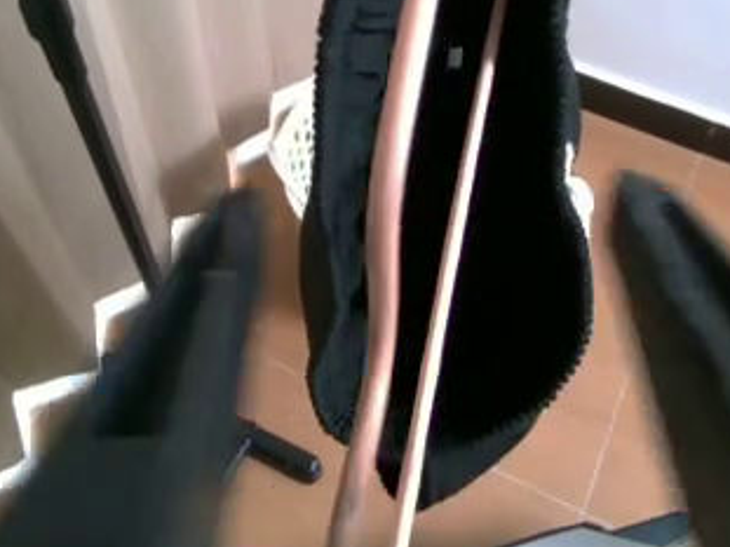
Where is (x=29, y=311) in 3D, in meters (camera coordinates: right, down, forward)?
(-0.459, 0.050, 1.065)

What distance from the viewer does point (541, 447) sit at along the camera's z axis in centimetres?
119.1

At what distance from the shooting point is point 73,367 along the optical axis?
1234mm

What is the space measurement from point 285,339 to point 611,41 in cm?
82.1

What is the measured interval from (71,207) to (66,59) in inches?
22.38

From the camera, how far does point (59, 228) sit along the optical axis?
1.13 m

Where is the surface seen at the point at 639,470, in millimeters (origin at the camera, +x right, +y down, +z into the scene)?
(420, 299, 1171)

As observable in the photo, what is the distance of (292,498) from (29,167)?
593 millimetres

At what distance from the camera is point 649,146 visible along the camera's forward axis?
1.49 m

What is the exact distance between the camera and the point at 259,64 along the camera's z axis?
1382 millimetres

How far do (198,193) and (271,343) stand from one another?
1.010ft

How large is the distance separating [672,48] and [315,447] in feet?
3.09

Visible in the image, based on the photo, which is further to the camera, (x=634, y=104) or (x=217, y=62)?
(x=634, y=104)

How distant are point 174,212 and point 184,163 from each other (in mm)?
107

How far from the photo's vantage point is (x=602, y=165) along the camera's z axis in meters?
1.48

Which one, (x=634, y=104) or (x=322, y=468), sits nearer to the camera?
(x=322, y=468)

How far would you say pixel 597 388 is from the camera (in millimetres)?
1246

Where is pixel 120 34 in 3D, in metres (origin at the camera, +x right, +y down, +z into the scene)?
(-0.321, -0.318, 1.004)

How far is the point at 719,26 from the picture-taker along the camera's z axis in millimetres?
1282

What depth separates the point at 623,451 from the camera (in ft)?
3.89
